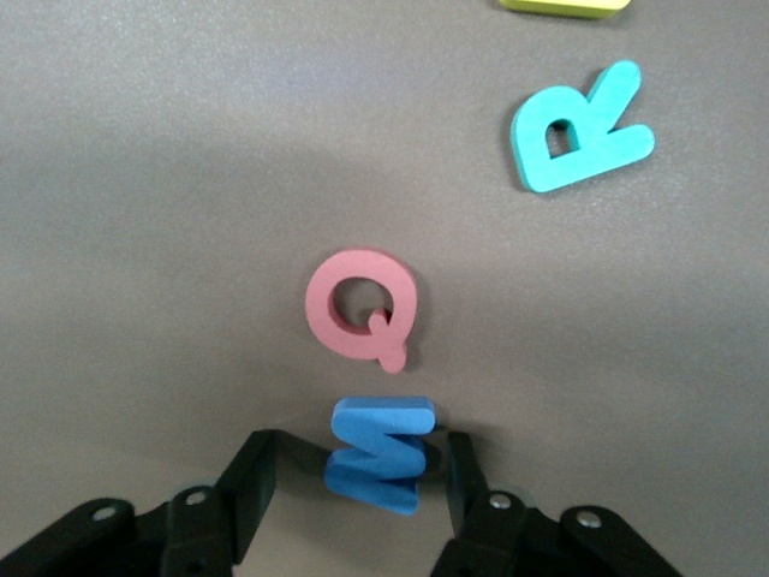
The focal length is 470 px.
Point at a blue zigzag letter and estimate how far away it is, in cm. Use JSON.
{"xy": [375, 474], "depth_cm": 14.7}
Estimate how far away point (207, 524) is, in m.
0.101
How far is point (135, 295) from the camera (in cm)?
14.3
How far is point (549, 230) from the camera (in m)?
0.133
